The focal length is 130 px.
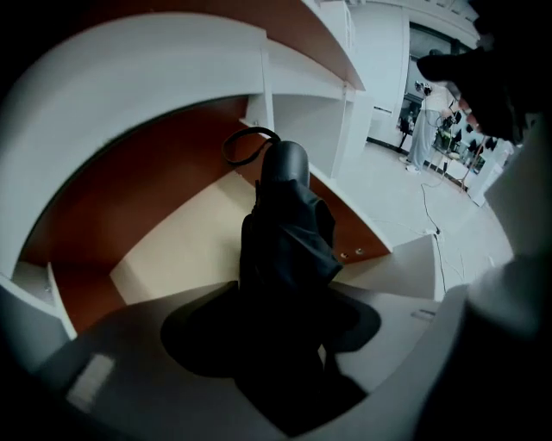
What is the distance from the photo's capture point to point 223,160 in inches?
7.56

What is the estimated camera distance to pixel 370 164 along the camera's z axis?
1.359 metres

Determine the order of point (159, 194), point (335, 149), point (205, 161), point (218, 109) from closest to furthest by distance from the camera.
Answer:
point (218, 109) < point (159, 194) < point (205, 161) < point (335, 149)

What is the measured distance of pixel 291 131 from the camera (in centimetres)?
60.2

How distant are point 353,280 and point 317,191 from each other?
14.0 cm

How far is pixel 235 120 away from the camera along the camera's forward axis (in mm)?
143

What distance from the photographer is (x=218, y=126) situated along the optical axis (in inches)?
5.20

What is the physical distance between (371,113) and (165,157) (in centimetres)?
191.2

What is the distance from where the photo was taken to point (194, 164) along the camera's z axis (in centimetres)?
15.0

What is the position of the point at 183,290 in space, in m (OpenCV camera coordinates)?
(-0.113, 0.090, 0.131)

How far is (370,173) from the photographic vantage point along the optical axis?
122.4cm

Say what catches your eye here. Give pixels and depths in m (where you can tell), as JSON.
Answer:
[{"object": "rounded handle", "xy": [284, 164], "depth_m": 0.098}, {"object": "open drawer", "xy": [181, 241], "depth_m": 0.157}, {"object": "folded black umbrella", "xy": [289, 232]}]

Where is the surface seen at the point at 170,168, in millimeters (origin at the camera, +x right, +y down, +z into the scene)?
(-121, -59, 123)

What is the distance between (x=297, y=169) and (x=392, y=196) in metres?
1.456

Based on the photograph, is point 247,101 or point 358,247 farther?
point 358,247

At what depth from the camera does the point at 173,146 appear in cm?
10.7

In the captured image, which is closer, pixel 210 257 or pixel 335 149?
pixel 210 257

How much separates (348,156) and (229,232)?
189.9 centimetres
